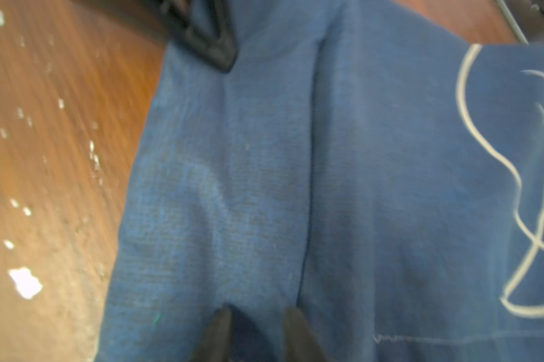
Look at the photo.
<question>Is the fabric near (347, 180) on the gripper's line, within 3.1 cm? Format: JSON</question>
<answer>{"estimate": false}</answer>
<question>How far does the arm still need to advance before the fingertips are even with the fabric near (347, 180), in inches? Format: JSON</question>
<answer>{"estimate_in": 1.9}</answer>
